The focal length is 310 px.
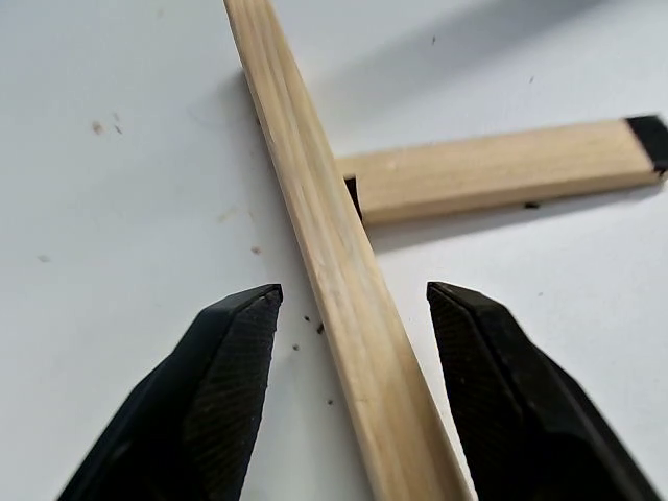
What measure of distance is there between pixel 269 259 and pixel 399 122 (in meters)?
0.085

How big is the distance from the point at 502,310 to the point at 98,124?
0.216 metres

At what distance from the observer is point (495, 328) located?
0.214ft

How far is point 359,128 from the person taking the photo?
0.483 feet

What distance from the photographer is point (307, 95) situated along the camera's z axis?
12.5cm

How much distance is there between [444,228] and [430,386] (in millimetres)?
60

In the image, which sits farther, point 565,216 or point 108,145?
point 108,145

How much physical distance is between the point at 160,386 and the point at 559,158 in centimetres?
13.9

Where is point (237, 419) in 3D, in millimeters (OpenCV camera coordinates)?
(-23, 32, 68)

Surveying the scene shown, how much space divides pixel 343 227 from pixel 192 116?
0.116m

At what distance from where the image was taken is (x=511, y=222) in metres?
0.122

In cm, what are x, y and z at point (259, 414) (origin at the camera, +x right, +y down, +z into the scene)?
(-2.3, 3.9, 8.5)

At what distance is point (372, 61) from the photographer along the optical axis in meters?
0.159

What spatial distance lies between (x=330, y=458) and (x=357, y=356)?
3.8cm

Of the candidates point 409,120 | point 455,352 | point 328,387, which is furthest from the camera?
point 409,120

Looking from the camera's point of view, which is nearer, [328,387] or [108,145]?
[328,387]

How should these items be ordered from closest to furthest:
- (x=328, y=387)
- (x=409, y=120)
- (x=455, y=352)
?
1. (x=455, y=352)
2. (x=328, y=387)
3. (x=409, y=120)

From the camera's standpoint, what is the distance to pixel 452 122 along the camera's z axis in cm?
14.1

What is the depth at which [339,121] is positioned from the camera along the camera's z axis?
0.150 meters

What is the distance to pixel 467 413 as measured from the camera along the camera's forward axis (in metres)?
0.074

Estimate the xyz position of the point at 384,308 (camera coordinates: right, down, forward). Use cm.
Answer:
(1.2, 1.2, 9.8)

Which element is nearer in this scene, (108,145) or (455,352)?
(455,352)

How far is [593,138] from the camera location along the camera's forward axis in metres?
0.115
